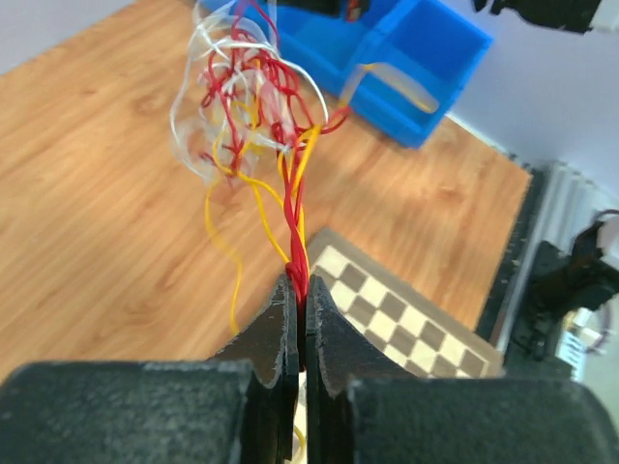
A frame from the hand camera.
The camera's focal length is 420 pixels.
What's the range from the camera to the spot at pixel [390, 331]? Roughly is fine.

506mm.

Can you tell how far the spot at pixel [492, 195] is from the camera? Roughly is fine.

Approximately 703mm.

In this picture, how far from the camera is the spot at pixel [167, 292]? Roughly is fine.

It's about 473mm away.

What's the distance to the spot at pixel [550, 71] from the camera position? Roughly is fine.

706mm.

